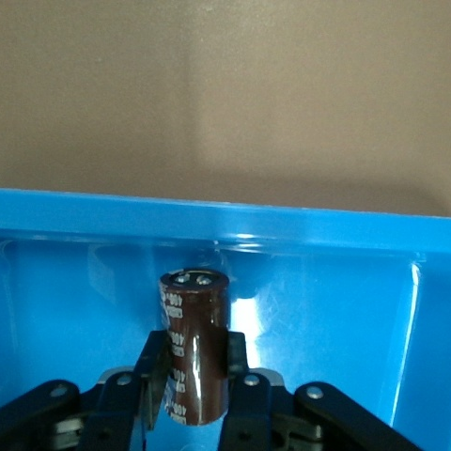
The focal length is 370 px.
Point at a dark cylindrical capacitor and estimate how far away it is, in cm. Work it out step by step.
Pixel: (195, 310)
Edge pixels: (193, 268), (199, 423)
Span in pixels = sqrt((199 - 193)^2 + (423 - 268)^2) = 155 px
Actual span: about 6.3 cm
Distance = focal length * actual span / span in pixels = 370 * 6.3 / 155 = 15.0 cm
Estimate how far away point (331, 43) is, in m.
0.159
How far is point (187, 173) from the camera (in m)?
0.163
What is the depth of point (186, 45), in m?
0.153
